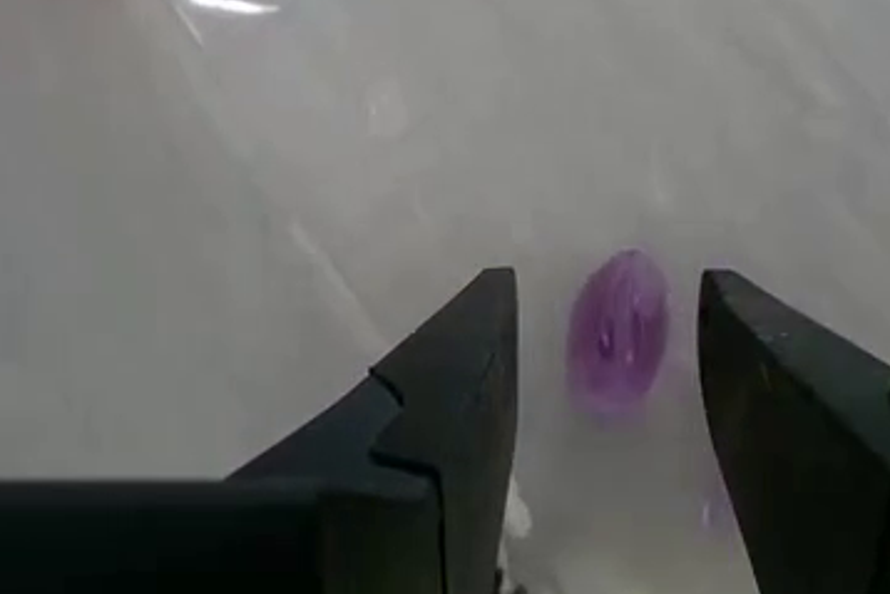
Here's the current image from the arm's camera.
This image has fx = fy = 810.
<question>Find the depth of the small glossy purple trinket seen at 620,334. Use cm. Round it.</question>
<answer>13 cm</answer>
